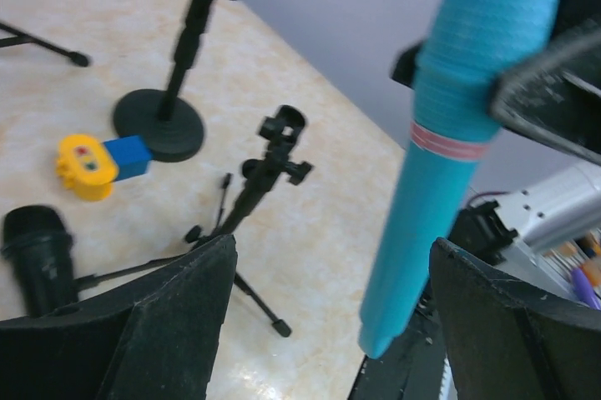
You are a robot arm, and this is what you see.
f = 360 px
**Question:** From the fingertips, how far forward (along the gripper axis) is the stand at (154, 116)?
[A] 138 mm
[B] 68 mm
[C] 282 mm
**Answer:** C

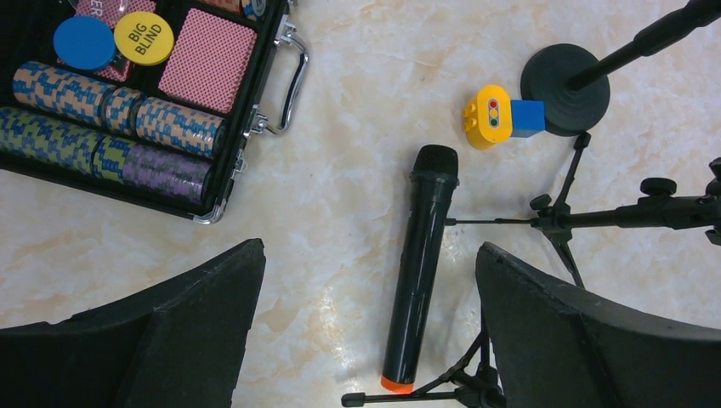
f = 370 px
**Question:** From the fingertips, how far forward (along the gripper axis) is the black microphone at (434, 176)?
[A] 83 mm
[B] 166 mm
**Answer:** B

